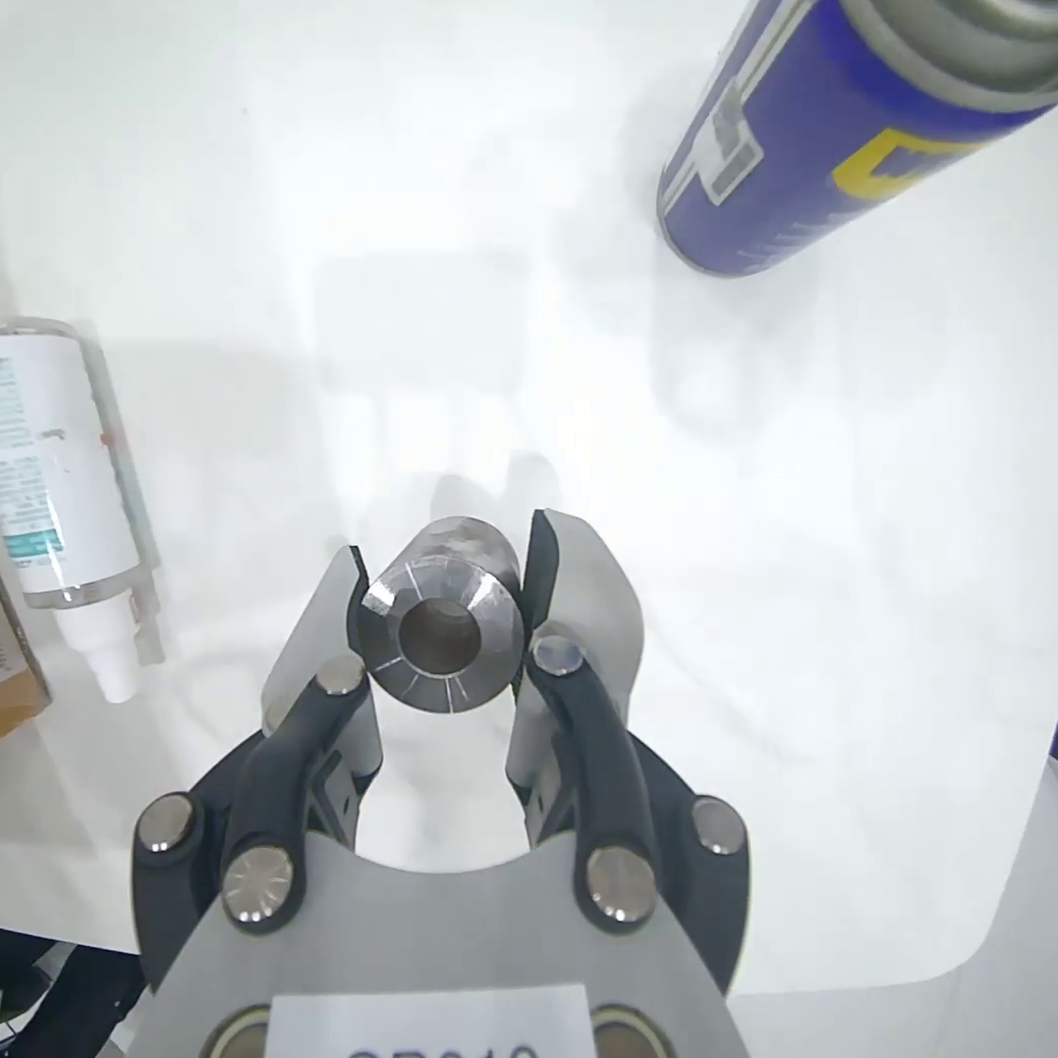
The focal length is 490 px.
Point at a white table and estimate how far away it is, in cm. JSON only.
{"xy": [479, 198], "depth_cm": 14.4}
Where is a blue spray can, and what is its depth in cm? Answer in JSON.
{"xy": [823, 146], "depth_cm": 6.9}
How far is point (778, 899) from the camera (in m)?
0.191
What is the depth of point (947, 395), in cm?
13.9
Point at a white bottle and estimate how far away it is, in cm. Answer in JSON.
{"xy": [46, 469], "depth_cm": 15.7}
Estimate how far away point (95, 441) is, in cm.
17.0
